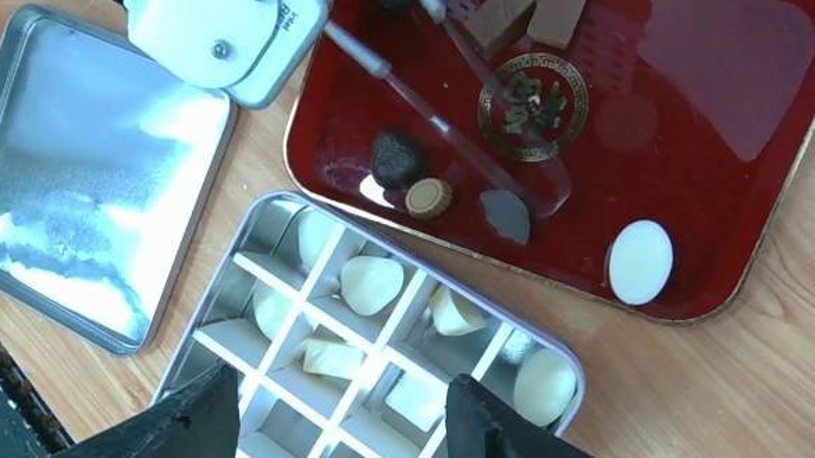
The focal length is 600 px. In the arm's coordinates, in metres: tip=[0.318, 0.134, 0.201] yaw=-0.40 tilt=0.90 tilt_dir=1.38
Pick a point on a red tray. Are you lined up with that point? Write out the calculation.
Red tray: pixel (707, 59)
Where the gripper would land if lowered vertically: (437, 344)
Error right in the image ≈ 0.130 m
Error up in the image ≈ 0.137 m
Image right, in the arm's axes = (cos(yaw), sin(yaw)) = (cos(-0.40), sin(-0.40)) = (0.921, -0.389)
Image up, in the arm's axes = (-sin(yaw), cos(yaw)) = (0.389, 0.921)
Move = error right × image right + error up × image up = 0.130 × (0.921, -0.389) + 0.137 × (0.389, 0.921) = (0.173, 0.076) m
New position = tip + move = (0.318, 0.134) + (0.173, 0.076) = (0.491, 0.210) m
Length of the move = √(0.173² + 0.076²) = 0.189 m
Lined up (within 0.02 m)? 0.189 ≥ 0.02, so no
